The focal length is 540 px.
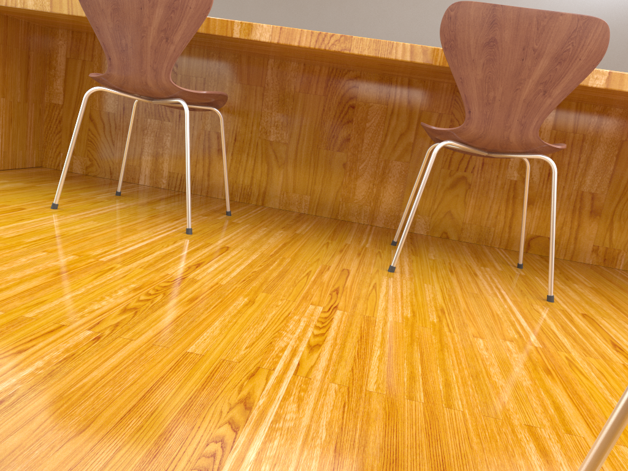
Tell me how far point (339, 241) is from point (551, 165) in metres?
0.65

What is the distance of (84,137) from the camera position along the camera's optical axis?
221 centimetres

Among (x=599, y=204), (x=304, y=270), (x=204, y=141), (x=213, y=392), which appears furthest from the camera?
(x=204, y=141)

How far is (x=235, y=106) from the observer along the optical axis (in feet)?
6.87

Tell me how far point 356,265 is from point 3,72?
1492mm

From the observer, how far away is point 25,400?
61cm

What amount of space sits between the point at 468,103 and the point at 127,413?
109 cm

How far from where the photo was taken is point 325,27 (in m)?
2.04

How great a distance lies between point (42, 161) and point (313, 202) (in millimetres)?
1152

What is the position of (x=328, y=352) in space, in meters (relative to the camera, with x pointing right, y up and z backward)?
(0.02, -0.19, -0.86)

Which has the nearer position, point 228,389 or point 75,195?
point 228,389

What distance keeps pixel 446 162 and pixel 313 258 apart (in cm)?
81

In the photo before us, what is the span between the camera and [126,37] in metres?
1.45

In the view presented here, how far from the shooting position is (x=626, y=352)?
3.57 feet

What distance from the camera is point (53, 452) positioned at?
53cm

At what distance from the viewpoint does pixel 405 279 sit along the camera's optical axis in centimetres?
138

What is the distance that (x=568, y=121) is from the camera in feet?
6.29

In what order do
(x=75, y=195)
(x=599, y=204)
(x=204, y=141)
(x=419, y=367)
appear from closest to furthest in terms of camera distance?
(x=419, y=367), (x=75, y=195), (x=599, y=204), (x=204, y=141)

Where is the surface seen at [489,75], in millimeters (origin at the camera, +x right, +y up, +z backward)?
(427, 390, -1323)

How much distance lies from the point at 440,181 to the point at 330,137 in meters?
0.44

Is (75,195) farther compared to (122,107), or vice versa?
(122,107)

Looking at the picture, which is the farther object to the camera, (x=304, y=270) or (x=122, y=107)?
(x=122, y=107)

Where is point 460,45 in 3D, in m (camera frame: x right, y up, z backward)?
(0.36, 0.46, -1.32)
